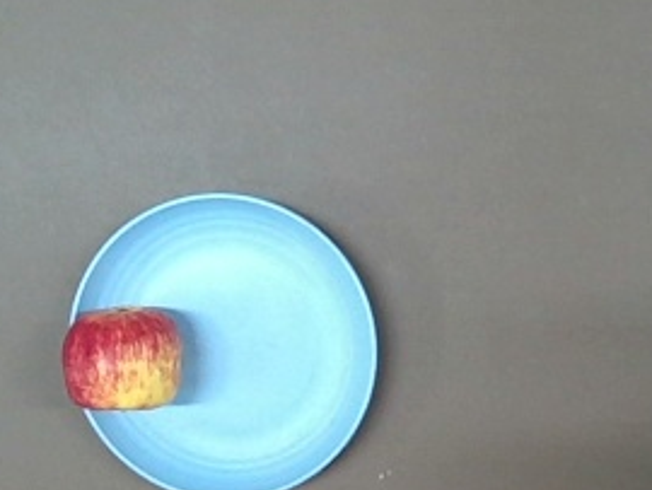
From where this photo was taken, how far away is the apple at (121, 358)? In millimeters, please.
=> about 558 mm
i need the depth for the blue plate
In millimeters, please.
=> about 617 mm
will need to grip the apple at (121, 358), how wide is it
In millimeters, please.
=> about 68 mm
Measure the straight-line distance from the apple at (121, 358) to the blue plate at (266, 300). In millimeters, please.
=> about 104 mm
